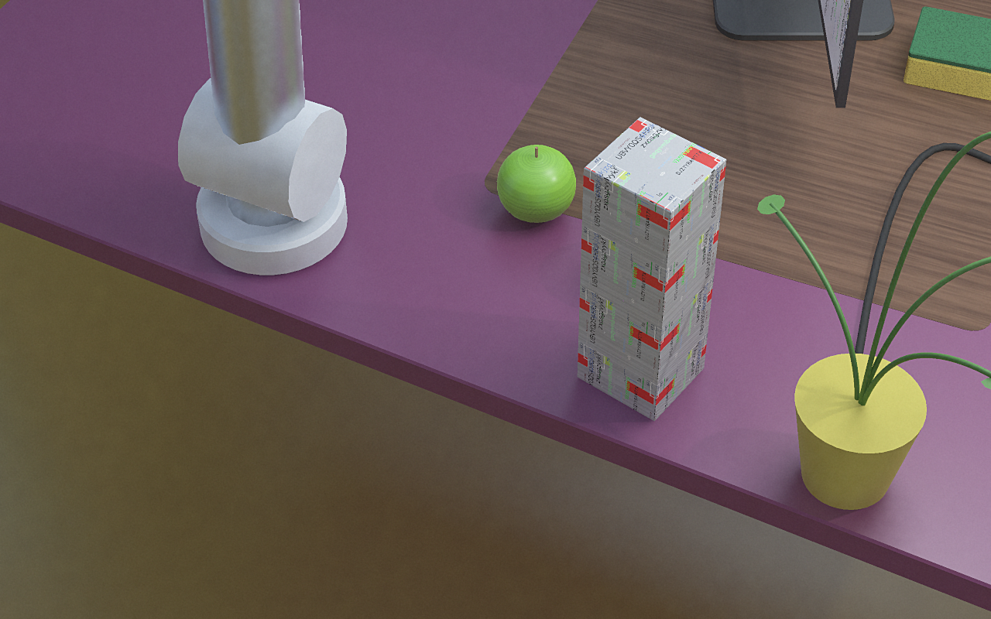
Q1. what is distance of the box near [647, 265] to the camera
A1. 1.30 m

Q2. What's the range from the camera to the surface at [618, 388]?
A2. 1.42 m

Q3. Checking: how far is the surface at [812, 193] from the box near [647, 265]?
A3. 0.34 m

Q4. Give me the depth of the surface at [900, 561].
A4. 1.34 m

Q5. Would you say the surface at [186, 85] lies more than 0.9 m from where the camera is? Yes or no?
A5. yes

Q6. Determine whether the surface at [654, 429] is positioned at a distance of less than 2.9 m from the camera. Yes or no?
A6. yes

